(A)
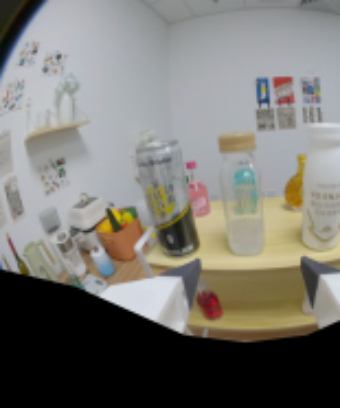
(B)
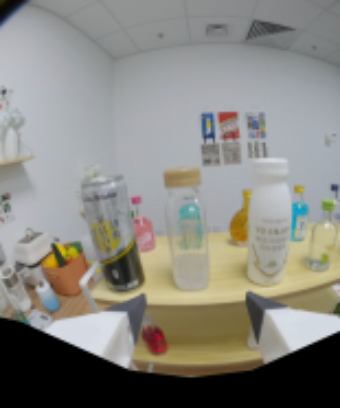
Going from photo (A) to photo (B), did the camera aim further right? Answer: yes
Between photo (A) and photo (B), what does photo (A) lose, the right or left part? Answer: right
